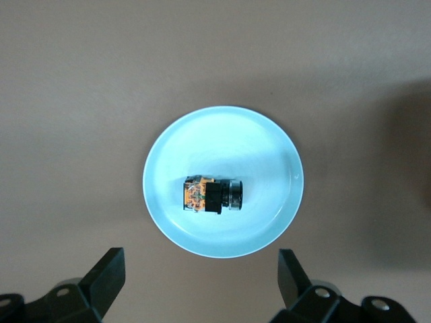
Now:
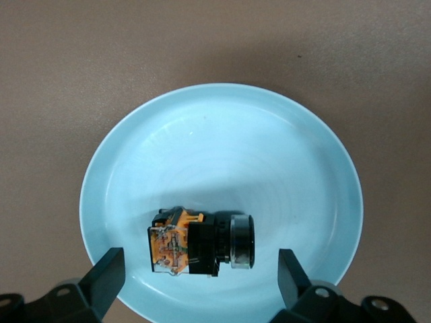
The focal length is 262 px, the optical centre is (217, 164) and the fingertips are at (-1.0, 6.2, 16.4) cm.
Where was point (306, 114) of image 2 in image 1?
[273, 125]
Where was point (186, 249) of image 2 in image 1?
[204, 197]
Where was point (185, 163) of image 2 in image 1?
[204, 149]
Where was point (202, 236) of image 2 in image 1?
[214, 189]
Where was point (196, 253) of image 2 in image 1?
[210, 198]
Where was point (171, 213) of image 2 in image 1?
[195, 178]
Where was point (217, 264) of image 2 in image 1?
[220, 207]
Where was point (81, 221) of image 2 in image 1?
[144, 180]
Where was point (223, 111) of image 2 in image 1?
[228, 121]
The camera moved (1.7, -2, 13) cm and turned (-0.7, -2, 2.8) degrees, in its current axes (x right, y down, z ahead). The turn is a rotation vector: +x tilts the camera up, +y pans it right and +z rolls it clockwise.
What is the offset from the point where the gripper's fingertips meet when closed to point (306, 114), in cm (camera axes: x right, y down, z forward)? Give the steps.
In image 1: (273, 125)
Lens distortion: small
With the camera's turn undone = (273, 125) rotated by (0.7, 2, -2.8) degrees = (281, 118)
Parallax in x = 281 - 306 = -25 px
Pixels from centre = 281 - 217 = 64 px
Depth = (focal length · move right - pixels from centre · move ahead) / parallax = (262 · 1.7 - 64 · 13) / (-25) = (445.4 - 832) / (-25) = -386.6 / (-25) = 15.5 cm
Right of the camera = (x - centre x) · depth / focal length = (306 - 217) · 15.5 / 262 = 5.3 cm
Down from the camera = (y - centre y) · depth / focal length = (114 - 164) · 15.5 / 262 = -3.0 cm
Offset = (right, down, depth) - fingertips = (5.3, -3.0, 15.5) - (-1.0, 6.2, 16.4) = (6.3, -9.2, -0.9) cm
Would closing now pinch that exact spot? no
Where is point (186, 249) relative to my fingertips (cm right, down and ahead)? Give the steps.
In image 1: (204, 197)
Lens distortion: small
With the camera's turn undone = (204, 197) rotated by (0.7, 2, -2.8) degrees = (215, 194)
Parallax in y = 194 - 249 = -55 px
Pixels from centre = 194 - 164 = 30 px
Depth = (focal length · move down - pixels from centre · move ahead) / parallax = (262 · (-2) - 30 · 13) / (-55) = (-524 - 390) / (-55) = -914 / (-55) = 16.6 cm
Right of the camera = (x - centre x) · depth / focal length = (186 - 217) · 16.6 / 262 = -2.0 cm
Down from the camera = (y - centre y) · depth / focal length = (249 - 164) · 16.6 / 262 = 5.4 cm
Offset = (right, down, depth) - fingertips = (-2.0, 5.4, 16.6) - (-1.0, 6.2, 16.4) = (-1.0, -0.8, 0.2) cm
Would closing now pinch that exact spot? yes
